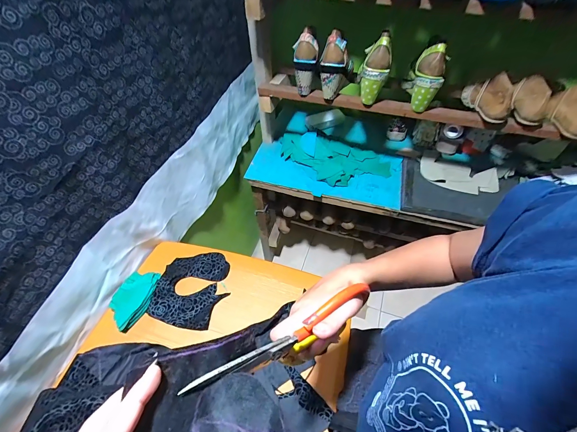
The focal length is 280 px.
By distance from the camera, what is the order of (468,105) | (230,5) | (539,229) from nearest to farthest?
(539,229) → (230,5) → (468,105)

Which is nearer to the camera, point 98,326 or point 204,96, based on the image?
point 98,326

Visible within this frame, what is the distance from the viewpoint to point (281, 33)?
0.698 m

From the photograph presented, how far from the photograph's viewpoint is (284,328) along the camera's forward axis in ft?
0.956

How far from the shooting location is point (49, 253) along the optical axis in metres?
0.435

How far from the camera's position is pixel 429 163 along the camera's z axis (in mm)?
970

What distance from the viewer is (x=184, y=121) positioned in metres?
0.628

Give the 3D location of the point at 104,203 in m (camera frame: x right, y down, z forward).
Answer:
(-0.324, -0.022, 0.499)

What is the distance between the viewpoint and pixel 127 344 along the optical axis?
0.522 m

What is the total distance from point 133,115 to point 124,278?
1.097ft

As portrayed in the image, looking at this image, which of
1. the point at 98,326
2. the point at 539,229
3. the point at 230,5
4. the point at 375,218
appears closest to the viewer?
the point at 539,229

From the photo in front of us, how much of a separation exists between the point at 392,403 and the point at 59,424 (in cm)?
49.0

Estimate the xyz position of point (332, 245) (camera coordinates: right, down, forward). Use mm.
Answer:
(227, 152, 1473)

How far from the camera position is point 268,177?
922 millimetres

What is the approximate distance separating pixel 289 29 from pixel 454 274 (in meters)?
0.650

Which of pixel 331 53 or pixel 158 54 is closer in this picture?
pixel 158 54

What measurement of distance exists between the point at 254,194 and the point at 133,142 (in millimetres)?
526

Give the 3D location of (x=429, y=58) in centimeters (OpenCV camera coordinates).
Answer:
(34.7, -38.7, 69.7)

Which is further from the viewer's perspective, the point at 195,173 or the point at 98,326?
the point at 195,173

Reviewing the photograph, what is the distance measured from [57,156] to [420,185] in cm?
92.9

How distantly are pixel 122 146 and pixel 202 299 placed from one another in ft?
1.075

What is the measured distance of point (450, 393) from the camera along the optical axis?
0.674 feet

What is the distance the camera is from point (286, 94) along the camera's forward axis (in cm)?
77.7
